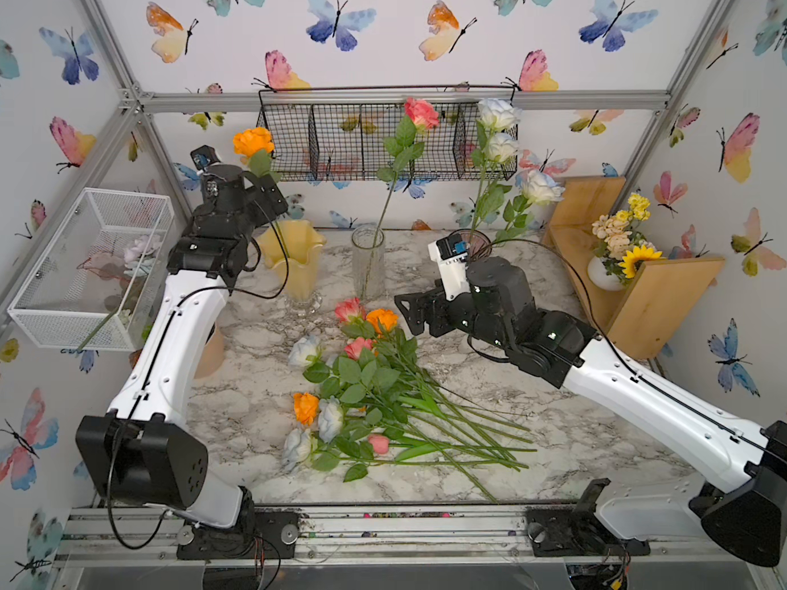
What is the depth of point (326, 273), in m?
1.14
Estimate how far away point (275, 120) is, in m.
0.97
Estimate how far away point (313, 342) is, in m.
0.91
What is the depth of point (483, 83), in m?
0.95
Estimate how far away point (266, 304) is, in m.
1.08
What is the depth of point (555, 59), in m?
0.92
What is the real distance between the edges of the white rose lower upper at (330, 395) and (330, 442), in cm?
8.8
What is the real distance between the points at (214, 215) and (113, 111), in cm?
55.7
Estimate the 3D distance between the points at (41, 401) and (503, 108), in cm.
96.1
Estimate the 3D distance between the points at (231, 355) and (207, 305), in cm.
52.5
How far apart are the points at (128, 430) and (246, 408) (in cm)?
51.4
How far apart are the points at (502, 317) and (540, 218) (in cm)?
76.9
